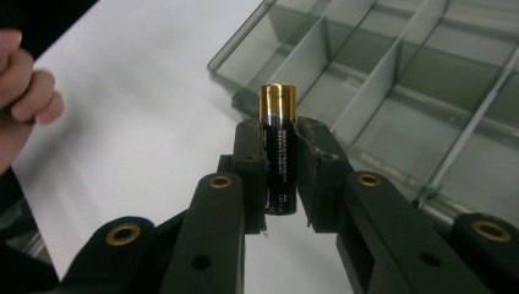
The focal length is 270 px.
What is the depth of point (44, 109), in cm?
22.3
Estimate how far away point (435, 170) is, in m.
0.143
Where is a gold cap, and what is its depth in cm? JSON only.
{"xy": [276, 93], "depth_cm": 9.5}
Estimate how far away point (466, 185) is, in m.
0.136
